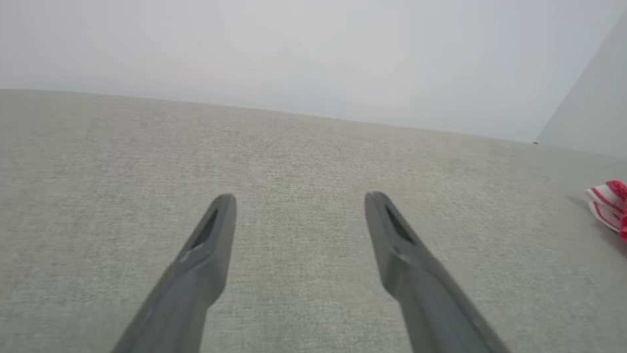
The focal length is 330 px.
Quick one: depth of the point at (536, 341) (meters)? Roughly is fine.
Depth: 0.20 meters.
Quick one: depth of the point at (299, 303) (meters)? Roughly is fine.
Depth: 0.18 meters.
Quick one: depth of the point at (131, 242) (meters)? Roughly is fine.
Depth: 0.19 meters.
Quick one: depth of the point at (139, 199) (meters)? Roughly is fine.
Depth: 0.21 meters.
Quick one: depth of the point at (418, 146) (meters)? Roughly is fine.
Depth: 0.34 meters.
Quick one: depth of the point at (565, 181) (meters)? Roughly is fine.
Depth: 0.35 meters.
